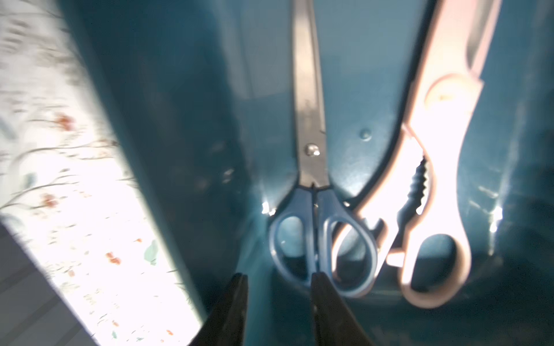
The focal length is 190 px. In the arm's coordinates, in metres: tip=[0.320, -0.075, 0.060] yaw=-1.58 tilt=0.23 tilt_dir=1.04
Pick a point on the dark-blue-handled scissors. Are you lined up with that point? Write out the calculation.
Dark-blue-handled scissors: at (314, 204)
Where the gripper would land: (289, 225)
Offset right in the picture ~ 0.017 m
Offset up in the picture ~ 0.020 m
Picture right, in the arm's axes = (cos(yaw), sin(yaw)) = (cos(-1.58), sin(-1.58)) = (-0.009, -1.000)
Picture up, in the arm's axes = (-sin(yaw), cos(yaw)) = (1.000, -0.009)
Move = offset right * picture right + offset up * picture up = 0.017 * (-0.009, -1.000) + 0.020 * (1.000, -0.009) = (0.020, -0.017) m
New position = tip + move = (0.320, -0.075) + (0.020, -0.017) = (0.340, -0.092) m
Distance to move = sqrt(0.020**2 + (-0.017)**2) = 0.026 m
Lined up (within 0.02 m)? 0.026 >= 0.02, so no
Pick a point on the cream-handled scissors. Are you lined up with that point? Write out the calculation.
Cream-handled scissors: at (447, 85)
Where the gripper would land: (289, 225)
Offset right in the picture ~ 0.069 m
Offset up in the picture ~ 0.084 m
Picture right, in the arm's axes = (cos(yaw), sin(yaw)) = (cos(-1.58), sin(-1.58)) = (-0.009, -1.000)
Picture up, in the arm's axes = (-sin(yaw), cos(yaw)) = (1.000, -0.009)
Move = offset right * picture right + offset up * picture up = 0.069 * (-0.009, -1.000) + 0.084 * (1.000, -0.009) = (0.083, -0.070) m
New position = tip + move = (0.320, -0.075) + (0.083, -0.070) = (0.403, -0.145) m
Distance to move = sqrt(0.083**2 + (-0.070)**2) = 0.109 m
Lined up (within 0.02 m)? 0.109 >= 0.02, so no
